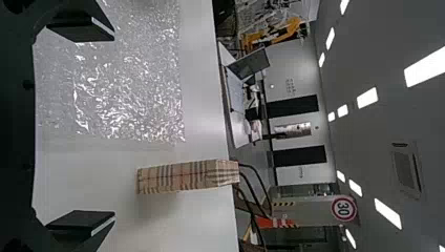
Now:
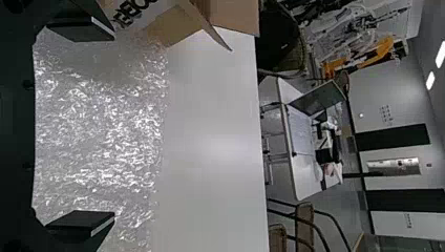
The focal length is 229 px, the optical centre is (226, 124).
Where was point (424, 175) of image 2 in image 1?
[313, 136]
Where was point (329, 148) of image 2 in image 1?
[256, 107]
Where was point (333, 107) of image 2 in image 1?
[260, 72]
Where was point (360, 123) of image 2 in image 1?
[271, 93]
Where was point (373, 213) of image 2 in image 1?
[277, 169]
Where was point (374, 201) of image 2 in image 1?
[278, 159]
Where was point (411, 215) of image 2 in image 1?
[303, 167]
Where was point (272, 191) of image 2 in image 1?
hidden
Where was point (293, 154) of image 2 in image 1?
[231, 110]
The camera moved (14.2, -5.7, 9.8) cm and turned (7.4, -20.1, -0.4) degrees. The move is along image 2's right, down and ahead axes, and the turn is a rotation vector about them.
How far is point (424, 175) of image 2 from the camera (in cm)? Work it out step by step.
Same point in image 1: (313, 136)
Lens distortion: small
With the camera's turn undone = (313, 136) rotated by (-7.4, 20.1, 0.4) degrees = (427, 174)
Shift in x = 427 - 424 = 3 px, too small to triangulate
Depth ≈ 747.3 cm
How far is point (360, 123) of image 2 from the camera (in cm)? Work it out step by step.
Same point in image 1: (271, 93)
Lens distortion: small
With the camera's turn undone = (271, 93) rotated by (-7.4, 20.1, 0.4) degrees = (364, 121)
Shift in x = 364 - 360 = 4 px, too small to triangulate
Depth ≈ 891.6 cm
